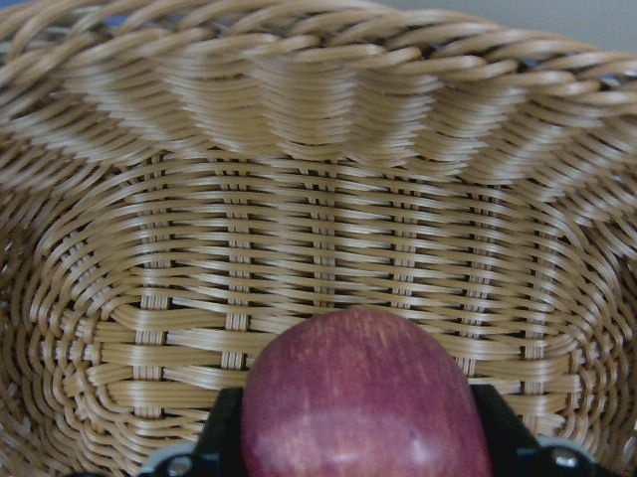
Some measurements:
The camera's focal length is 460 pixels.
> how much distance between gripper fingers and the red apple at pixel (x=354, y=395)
about 1.6 inches
